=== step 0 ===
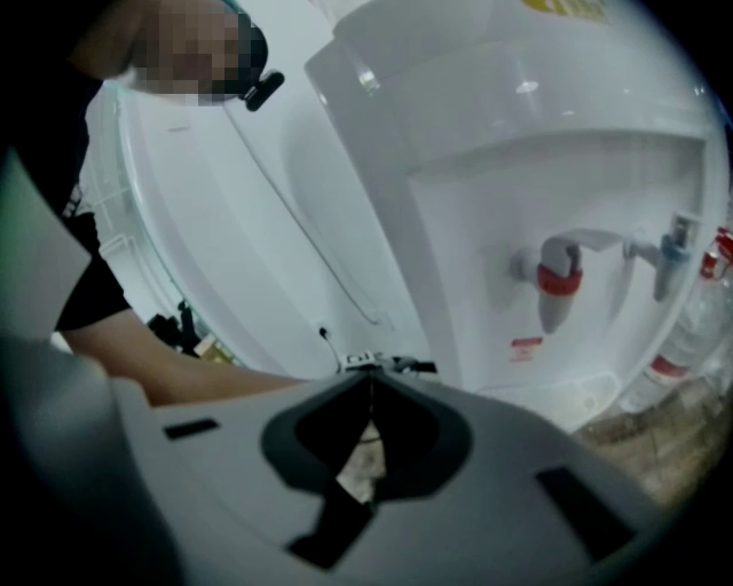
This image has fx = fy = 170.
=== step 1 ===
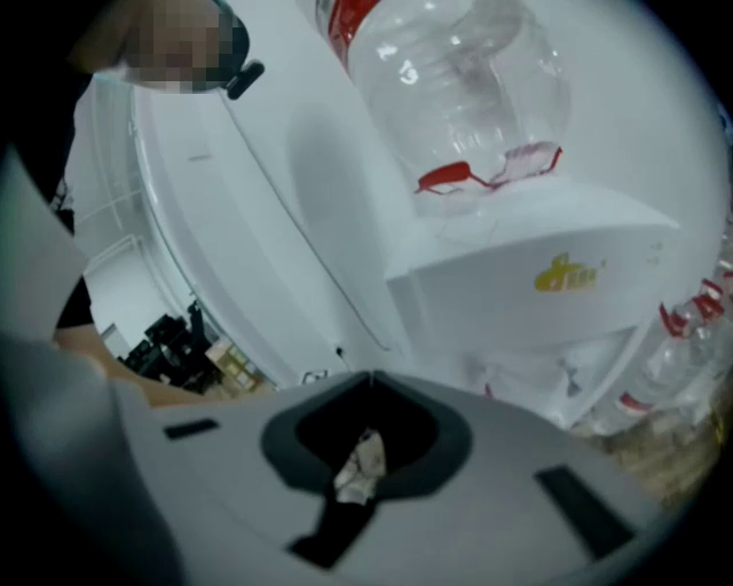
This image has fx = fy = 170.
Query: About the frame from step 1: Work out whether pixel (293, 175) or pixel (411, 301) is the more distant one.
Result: pixel (293, 175)
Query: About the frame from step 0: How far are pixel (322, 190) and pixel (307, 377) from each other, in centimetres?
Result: 71.3 centimetres
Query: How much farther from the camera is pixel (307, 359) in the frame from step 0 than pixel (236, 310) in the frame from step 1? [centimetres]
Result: 16.9 centimetres
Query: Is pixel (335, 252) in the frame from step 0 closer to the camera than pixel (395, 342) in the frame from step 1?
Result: yes
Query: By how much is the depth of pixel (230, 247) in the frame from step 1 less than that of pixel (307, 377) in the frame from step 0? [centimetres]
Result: 14.8 centimetres
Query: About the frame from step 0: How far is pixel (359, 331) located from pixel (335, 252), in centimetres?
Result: 31.9 centimetres
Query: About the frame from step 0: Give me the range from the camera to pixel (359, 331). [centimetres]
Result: 64.0 centimetres
